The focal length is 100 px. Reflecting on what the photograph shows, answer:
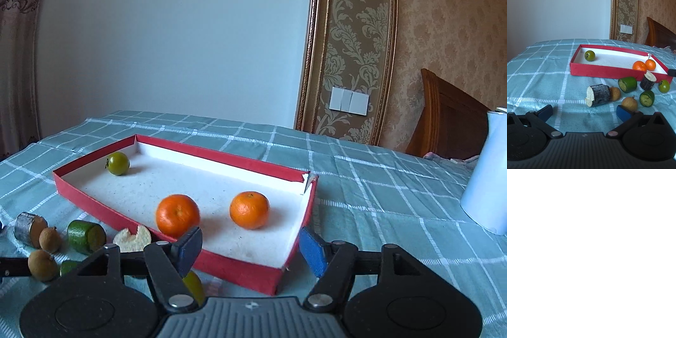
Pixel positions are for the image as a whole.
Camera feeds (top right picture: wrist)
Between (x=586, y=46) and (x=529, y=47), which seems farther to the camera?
(x=529, y=47)

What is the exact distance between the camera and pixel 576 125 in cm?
13.1

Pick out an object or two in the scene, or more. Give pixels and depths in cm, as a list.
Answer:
- checked cloth (535,83): 20.4 cm

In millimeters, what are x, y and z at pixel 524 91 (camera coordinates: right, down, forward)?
(-149, 16, 176)

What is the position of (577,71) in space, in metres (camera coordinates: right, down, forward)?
(-0.034, -0.031, 0.227)

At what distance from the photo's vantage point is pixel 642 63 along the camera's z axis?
25.0cm

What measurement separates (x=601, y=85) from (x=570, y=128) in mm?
85

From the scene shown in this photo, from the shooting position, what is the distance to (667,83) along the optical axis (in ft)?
0.624

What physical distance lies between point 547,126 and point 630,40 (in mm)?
1153

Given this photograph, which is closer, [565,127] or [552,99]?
[565,127]

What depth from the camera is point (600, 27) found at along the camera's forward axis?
0.845 meters

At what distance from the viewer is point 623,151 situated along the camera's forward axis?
4.4cm

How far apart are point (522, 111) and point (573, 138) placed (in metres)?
0.138

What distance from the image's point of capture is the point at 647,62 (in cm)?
28.9

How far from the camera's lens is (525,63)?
288 millimetres

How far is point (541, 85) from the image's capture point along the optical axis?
0.659 feet

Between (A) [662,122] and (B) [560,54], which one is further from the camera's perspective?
(B) [560,54]

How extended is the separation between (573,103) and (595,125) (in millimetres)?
56
